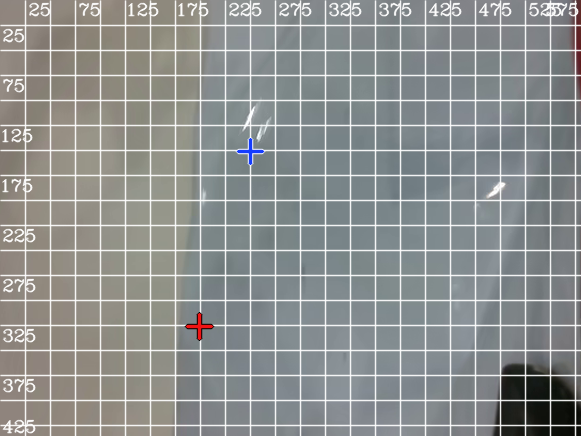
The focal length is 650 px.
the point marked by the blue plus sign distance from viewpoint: 27.2 cm
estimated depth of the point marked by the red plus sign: 26.5 cm
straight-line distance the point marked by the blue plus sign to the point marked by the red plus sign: 7.5 cm
